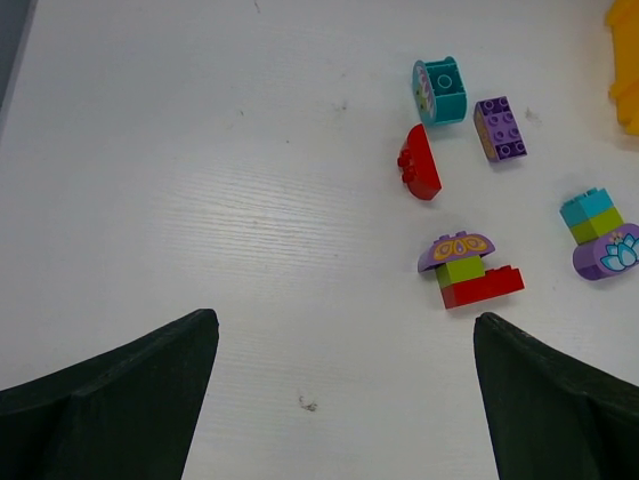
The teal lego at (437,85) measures 4.8 cm across.
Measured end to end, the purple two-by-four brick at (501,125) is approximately 5.8 cm.
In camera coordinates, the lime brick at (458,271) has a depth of 37.7 cm.
